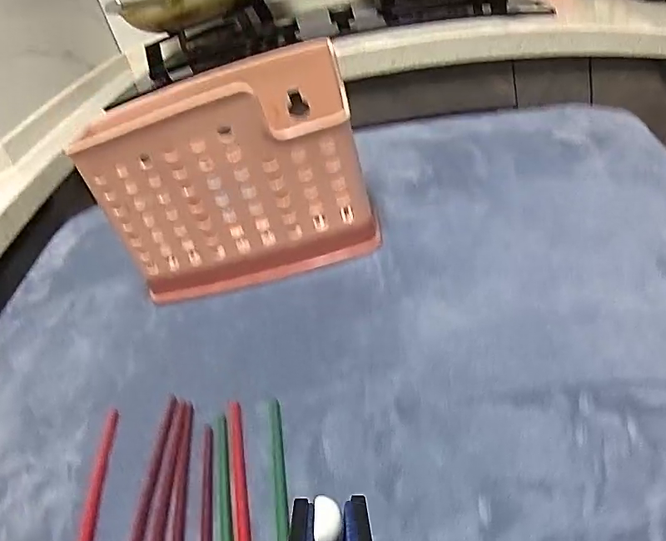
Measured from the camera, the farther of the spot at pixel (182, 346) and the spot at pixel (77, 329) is the spot at pixel (77, 329).
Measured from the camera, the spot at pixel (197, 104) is 29.3 cm away.
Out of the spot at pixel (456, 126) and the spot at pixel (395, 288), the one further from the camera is the spot at pixel (456, 126).
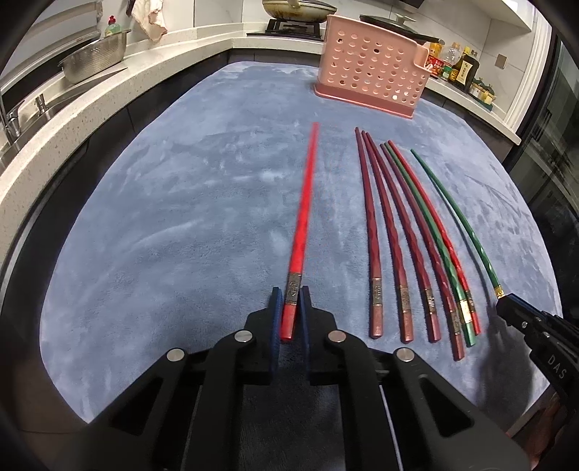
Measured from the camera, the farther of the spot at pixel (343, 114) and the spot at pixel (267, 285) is the spot at pixel (343, 114).
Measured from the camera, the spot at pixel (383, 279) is 14.4 cm away.
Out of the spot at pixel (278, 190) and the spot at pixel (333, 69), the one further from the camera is the spot at pixel (333, 69).
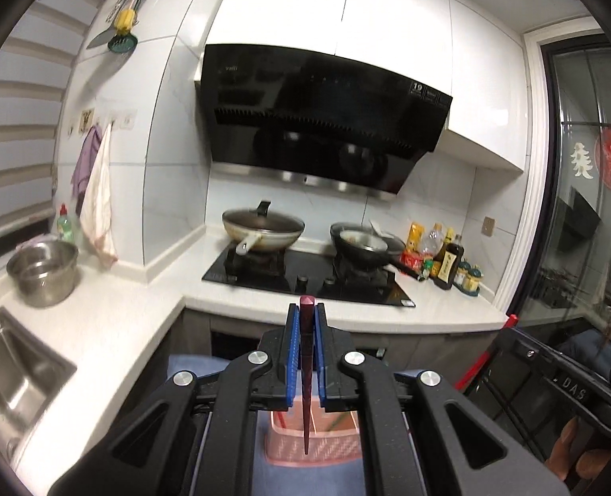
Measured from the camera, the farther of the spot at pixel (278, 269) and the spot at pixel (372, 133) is the spot at pixel (278, 269).
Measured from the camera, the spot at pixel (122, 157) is 52.2 cm away.
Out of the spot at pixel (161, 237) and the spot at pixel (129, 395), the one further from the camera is the spot at pixel (161, 237).
